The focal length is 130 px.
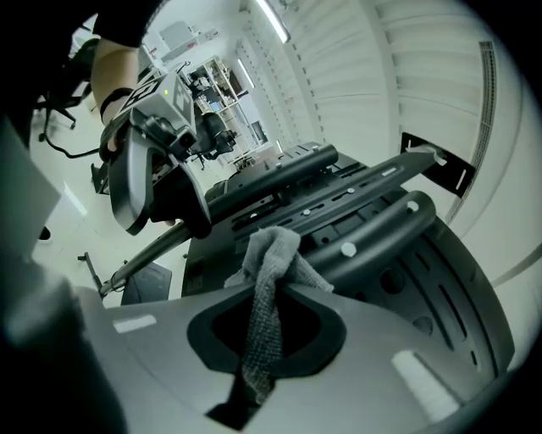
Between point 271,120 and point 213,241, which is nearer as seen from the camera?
point 213,241

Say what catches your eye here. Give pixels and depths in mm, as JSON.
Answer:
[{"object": "grey cloth", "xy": [269, 253], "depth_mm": 101}]

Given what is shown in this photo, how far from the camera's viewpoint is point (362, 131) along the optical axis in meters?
1.418

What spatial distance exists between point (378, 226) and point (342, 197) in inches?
4.05

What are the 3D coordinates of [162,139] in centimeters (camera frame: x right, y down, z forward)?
(-12.8, -9.0, 10.7)

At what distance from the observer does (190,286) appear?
266mm

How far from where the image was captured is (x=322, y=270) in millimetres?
103

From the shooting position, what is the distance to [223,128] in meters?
1.074

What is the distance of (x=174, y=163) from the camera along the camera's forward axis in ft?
0.426

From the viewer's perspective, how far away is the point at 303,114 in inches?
101.98

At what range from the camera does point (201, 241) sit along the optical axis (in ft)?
1.210

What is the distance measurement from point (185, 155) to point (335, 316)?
226mm

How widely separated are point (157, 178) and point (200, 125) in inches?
55.81

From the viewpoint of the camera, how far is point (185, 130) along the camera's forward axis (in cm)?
12.4

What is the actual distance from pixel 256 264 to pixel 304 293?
52 millimetres

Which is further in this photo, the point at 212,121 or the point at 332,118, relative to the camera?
the point at 332,118

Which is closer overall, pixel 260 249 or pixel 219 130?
pixel 260 249

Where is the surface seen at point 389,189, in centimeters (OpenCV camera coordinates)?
(20.3, -4.8, 17.2)
